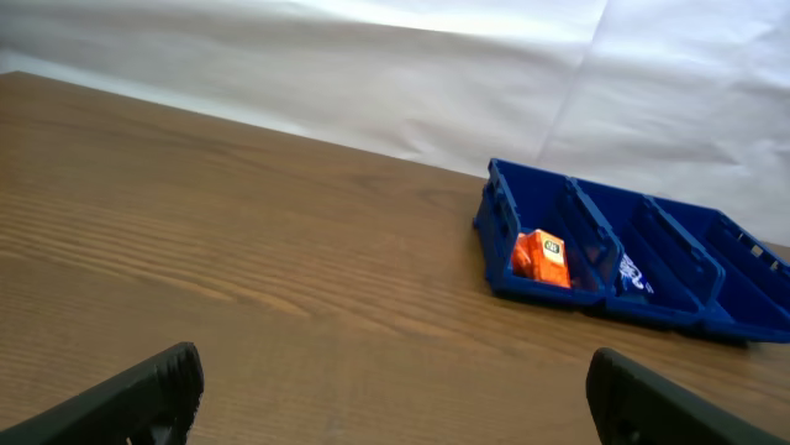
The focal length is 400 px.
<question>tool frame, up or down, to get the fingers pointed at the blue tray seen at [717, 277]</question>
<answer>In the gripper frame, the vertical direction toward the blue tray seen at [717, 277] is down.</answer>
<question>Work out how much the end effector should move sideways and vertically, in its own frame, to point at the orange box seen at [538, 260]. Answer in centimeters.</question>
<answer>Move the gripper 12.9 cm right and 12.9 cm down.</answer>
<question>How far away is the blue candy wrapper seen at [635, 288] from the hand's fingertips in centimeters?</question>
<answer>Distance is 39.9 cm.</answer>
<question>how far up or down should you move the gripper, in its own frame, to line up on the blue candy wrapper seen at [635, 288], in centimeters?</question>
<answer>Shift 16.5 cm down.</answer>
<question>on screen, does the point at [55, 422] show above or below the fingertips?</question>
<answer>In the photo, the point at [55, 422] is below the fingertips.</answer>
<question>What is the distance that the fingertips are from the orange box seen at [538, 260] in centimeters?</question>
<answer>32.2 cm.</answer>
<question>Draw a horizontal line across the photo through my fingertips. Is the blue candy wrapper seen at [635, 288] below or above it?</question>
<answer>The blue candy wrapper seen at [635, 288] appears above the fingertips in the photo.</answer>
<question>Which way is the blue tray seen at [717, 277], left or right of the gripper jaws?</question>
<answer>I'd say right.</answer>
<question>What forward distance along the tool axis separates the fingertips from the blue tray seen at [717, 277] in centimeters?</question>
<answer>It's 24.7 cm.</answer>
